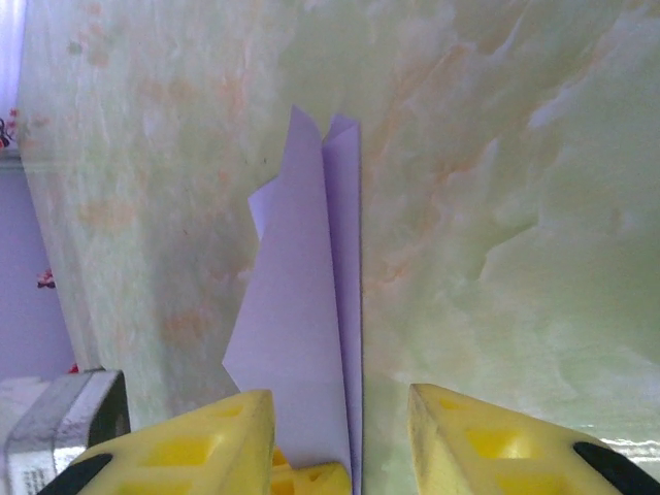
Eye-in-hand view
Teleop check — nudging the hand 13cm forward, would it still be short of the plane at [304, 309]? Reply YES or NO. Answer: NO
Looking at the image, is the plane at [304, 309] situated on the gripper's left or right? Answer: Left
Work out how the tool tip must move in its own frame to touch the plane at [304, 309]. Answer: Left by 1.4cm / down by 2.6cm / forward by 7.9cm
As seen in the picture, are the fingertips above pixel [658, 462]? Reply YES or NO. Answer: YES
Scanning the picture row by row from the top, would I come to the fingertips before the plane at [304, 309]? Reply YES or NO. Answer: NO
